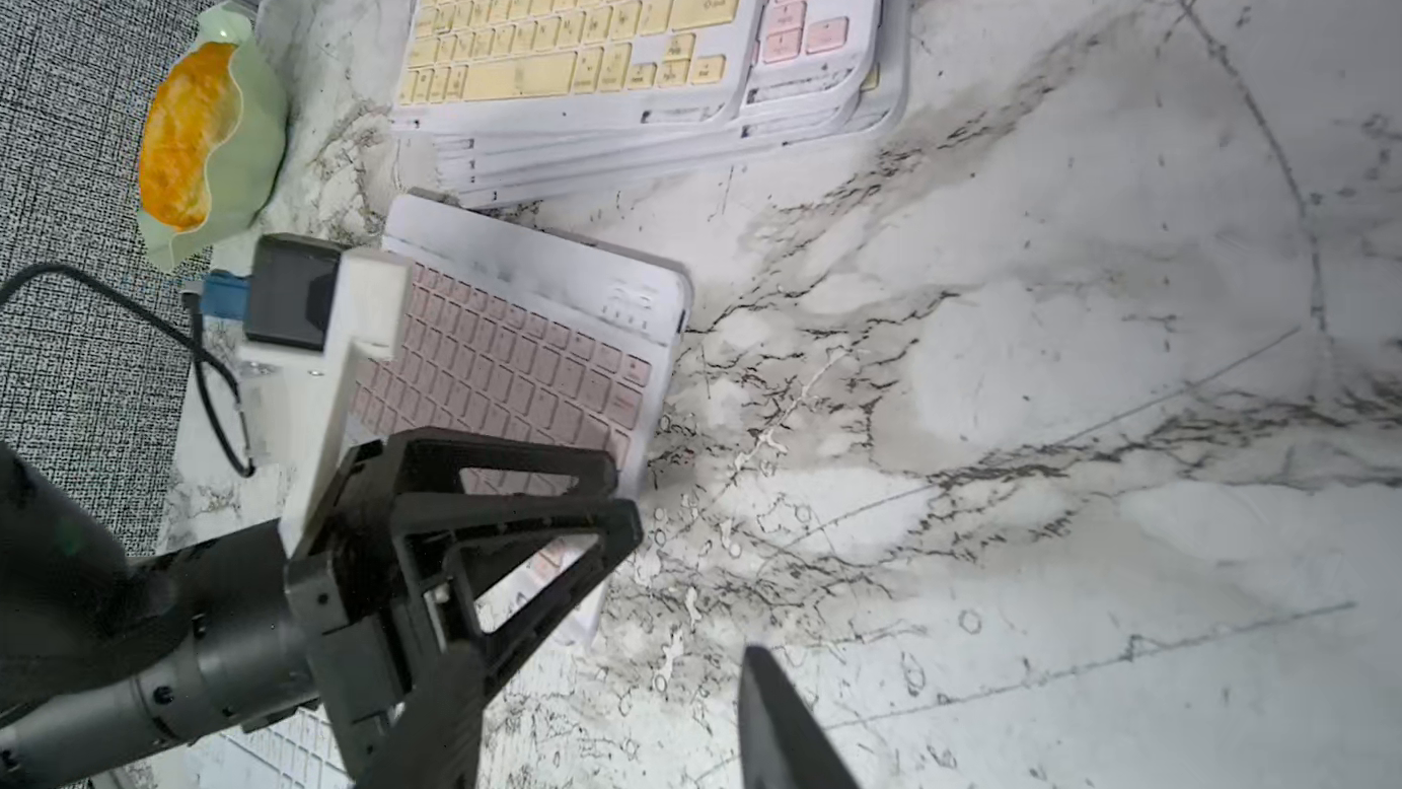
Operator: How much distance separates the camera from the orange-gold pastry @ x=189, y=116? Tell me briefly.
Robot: About 54.3 centimeters from the camera.
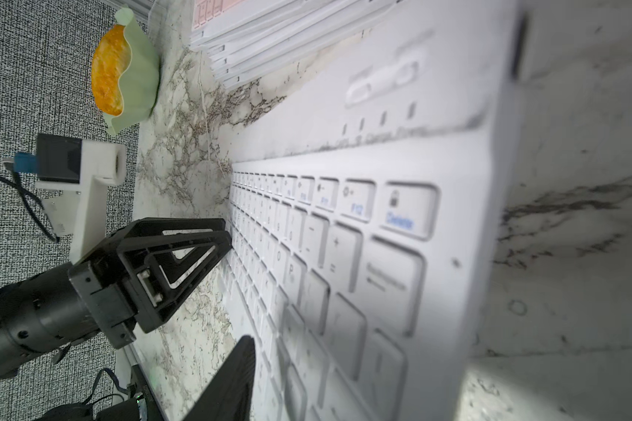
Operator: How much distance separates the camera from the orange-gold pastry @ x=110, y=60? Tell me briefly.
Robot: About 42.6 centimeters from the camera.
